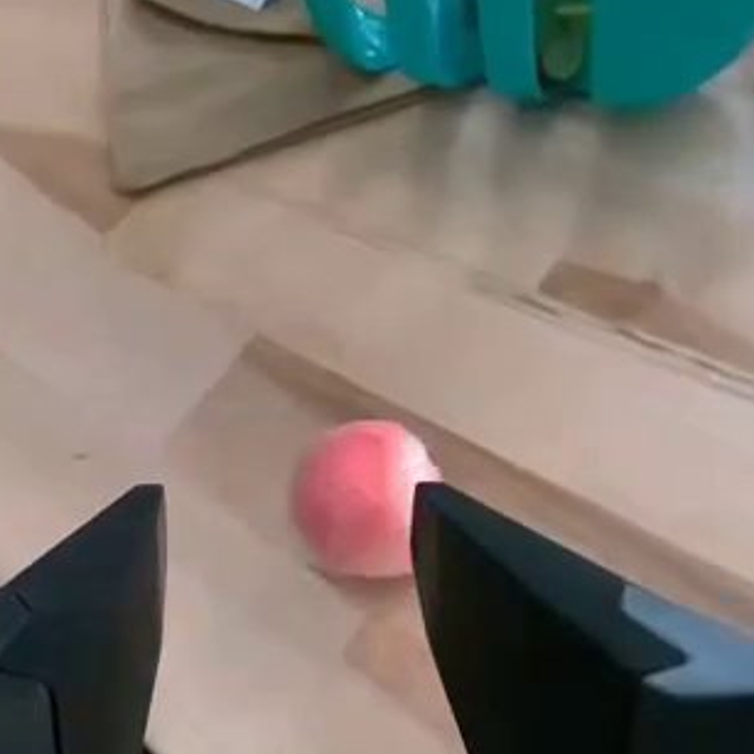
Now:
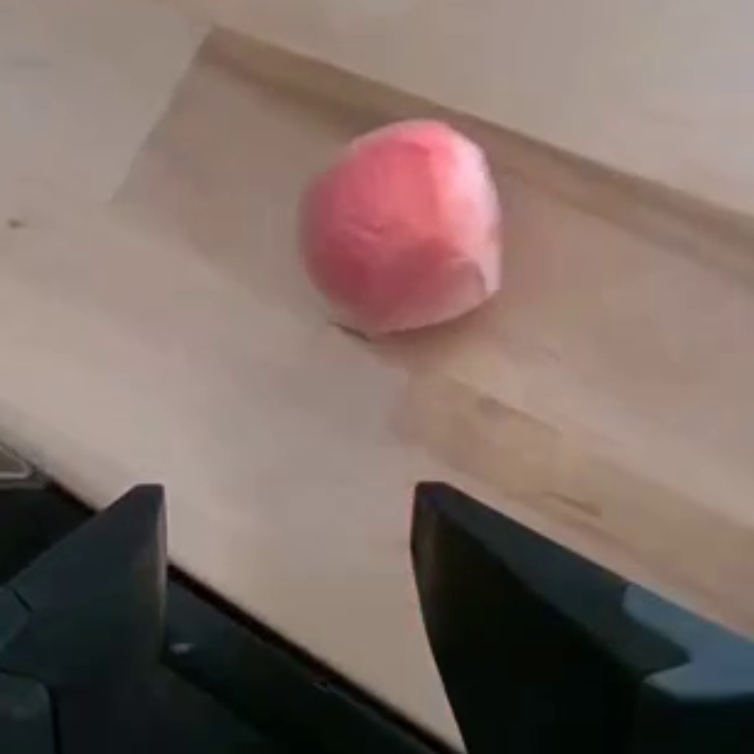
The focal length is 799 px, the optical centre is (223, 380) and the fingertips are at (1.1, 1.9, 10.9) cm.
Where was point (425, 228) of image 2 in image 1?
[375, 498]
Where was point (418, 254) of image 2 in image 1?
[368, 517]
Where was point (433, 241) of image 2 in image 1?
[379, 510]
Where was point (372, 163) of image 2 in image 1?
[345, 445]
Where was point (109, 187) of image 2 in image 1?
[157, 439]
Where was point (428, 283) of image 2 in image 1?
[374, 538]
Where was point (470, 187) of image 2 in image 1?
[411, 472]
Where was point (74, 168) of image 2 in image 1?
[133, 421]
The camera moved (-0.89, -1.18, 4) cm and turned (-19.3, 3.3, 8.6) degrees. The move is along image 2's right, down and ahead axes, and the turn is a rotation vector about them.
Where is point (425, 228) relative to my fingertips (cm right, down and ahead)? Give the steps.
Match in image 1: (375, 498)
Lens distortion: small
Corrected for the turn = (375, 498) rotated by (19.3, -3.3, -8.6) degrees = (325, 206)
Disparity in x = 325 − 425 = -100 px
Pixels from centre = 325 − 223 = 102 px
Depth = (focal length × move right − pixels from centre × move ahead) ÷ disparity = (799 × (-0.89) − 102 × 4) ÷ (-100) = (-711.11 − 408) ÷ (-100) = -1119.11 ÷ (-100) = 11.2 cm
Right of the camera = (x − centre x) × depth ÷ focal length = (425 − 223) × 11.2 ÷ 799 = 2.8 cm
Down from the camera = (y − centre y) × depth ÷ focal length = (228 − 380) × 11.2 ÷ 799 = -2.1 cm
From the fingertips = (right, down, depth) − fingertips = (2.8, -2.1, 11.2) − (1.1, 1.9, 10.9) = (1.7, -4.0, 0.3) cm
Is that point where the fingertips would close? no
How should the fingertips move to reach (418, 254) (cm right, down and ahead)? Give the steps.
Match in image 1: (368, 517)
Lens distortion: small
Corrected for the turn = (368, 517) rotated by (19.3, -3.3, -8.6) degrees = (320, 226)
Disparity in x = 320 − 418 = -98 px
Pixels from centre = 320 − 223 = 97 px
Depth = (focal length × move right − pixels from centre × move ahead) ÷ disparity = (799 × (-0.89) − 97 × 4) ÷ (-98) = (-711.11 − 388) ÷ (-98) = -1099.11 ÷ (-98) = 11.2 cm
Right of the camera = (x − centre x) × depth ÷ focal length = (418 − 223) × 11.2 ÷ 799 = 2.7 cm
Down from the camera = (y − centre y) × depth ÷ focal length = (254 − 380) × 11.2 ÷ 799 = -1.8 cm
From the fingertips = (right, down, depth) − fingertips = (2.7, -1.8, 11.2) − (1.1, 1.9, 10.9) = (1.6, -3.7, 0.3) cm
Is that point where the fingertips would close? no
